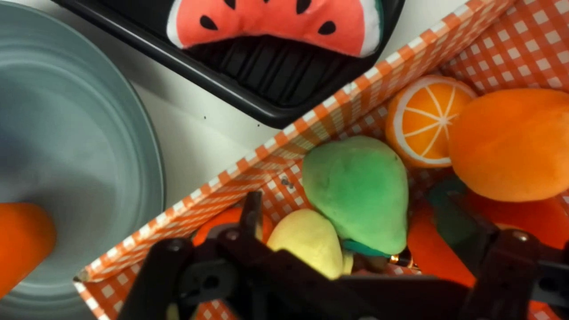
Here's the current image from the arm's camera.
Operator: Is a left pan the correct fix for the round orange toy at <427, 105> being off-centre?
Robot: No
Operator: Does a leftward nudge carry the round orange toy at <427, 105> toward the centre or away from the centre of the image?
Robot: Toward the centre
